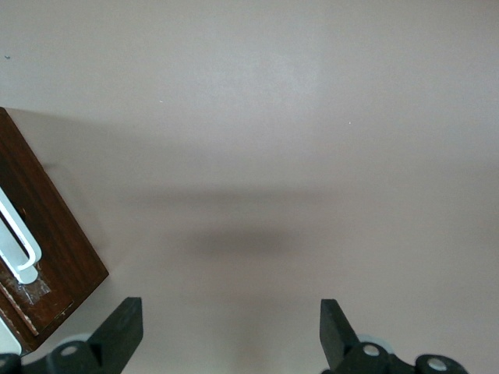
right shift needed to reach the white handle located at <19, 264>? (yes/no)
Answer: no
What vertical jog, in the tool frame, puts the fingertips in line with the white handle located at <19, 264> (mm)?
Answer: In the gripper's frame, the vertical correction needed to align with the white handle located at <19, 264> is 86mm down.
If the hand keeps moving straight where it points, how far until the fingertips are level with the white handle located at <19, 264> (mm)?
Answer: The along-axis distance from the fingertips to the white handle located at <19, 264> works out to 233mm.
